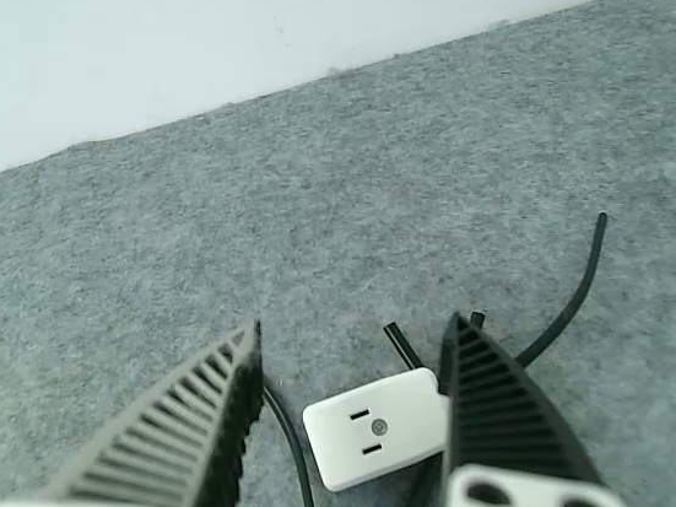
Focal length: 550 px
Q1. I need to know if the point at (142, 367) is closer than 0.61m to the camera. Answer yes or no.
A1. Yes

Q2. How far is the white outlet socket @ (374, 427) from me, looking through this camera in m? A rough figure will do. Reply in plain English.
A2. 0.19m or so.

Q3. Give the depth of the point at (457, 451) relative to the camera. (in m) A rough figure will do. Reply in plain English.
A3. The camera is 0.09m from the point at (457, 451).

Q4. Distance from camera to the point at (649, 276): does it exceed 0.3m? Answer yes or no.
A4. No

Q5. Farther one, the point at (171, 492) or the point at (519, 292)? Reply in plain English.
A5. The point at (519, 292) is more distant.

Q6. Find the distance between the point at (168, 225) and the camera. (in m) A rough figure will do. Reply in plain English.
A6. That's 0.31m.

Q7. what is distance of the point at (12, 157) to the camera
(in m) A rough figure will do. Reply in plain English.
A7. It's 0.37m away.

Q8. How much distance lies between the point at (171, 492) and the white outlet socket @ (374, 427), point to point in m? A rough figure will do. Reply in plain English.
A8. Around 0.13m, point to point.

